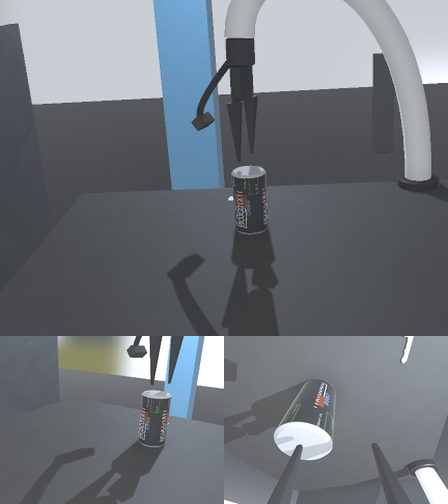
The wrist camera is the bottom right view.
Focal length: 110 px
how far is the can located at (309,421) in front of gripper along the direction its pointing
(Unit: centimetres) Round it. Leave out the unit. 2
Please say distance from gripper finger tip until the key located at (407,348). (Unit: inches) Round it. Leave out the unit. 7
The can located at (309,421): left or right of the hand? left
